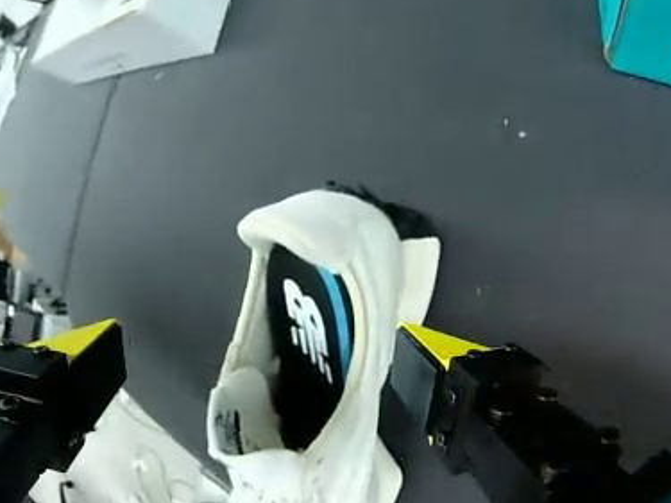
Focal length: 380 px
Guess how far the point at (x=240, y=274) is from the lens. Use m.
It's about 0.311 m away.

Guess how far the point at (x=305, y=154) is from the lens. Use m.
It's about 0.288 m away.

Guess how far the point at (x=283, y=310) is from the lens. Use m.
It's about 0.198 m away.

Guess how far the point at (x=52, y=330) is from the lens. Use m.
It's about 1.432 m away.

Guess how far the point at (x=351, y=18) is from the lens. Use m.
It's about 0.273 m away.

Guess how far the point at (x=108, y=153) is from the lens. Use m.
It's about 0.428 m away.

